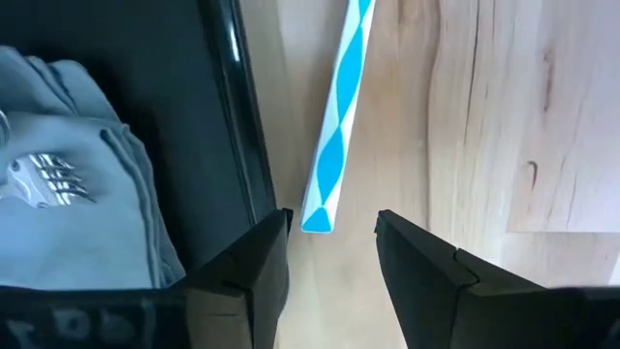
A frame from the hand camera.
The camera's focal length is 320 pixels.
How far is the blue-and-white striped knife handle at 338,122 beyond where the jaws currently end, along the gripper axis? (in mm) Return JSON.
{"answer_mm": 24}

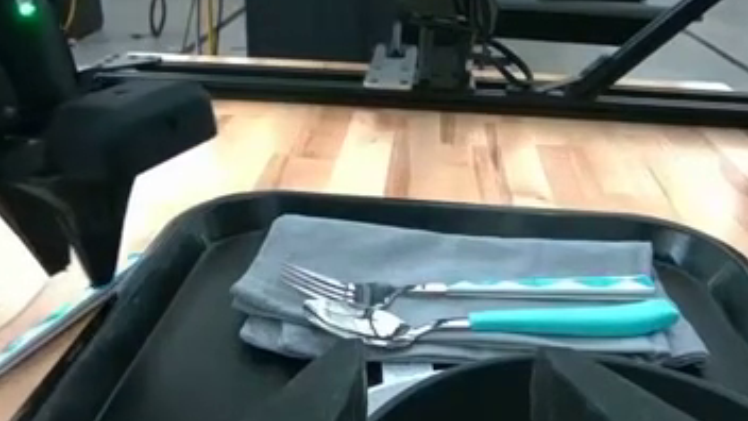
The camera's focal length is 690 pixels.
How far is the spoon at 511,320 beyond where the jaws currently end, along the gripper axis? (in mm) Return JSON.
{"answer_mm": 225}

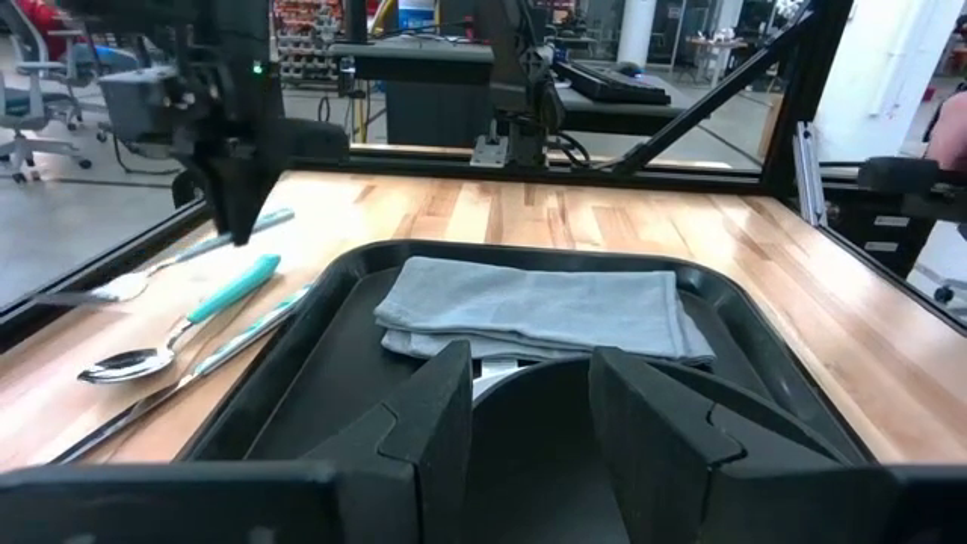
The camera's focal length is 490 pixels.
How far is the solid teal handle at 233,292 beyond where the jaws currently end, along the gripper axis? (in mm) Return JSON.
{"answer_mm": 288}

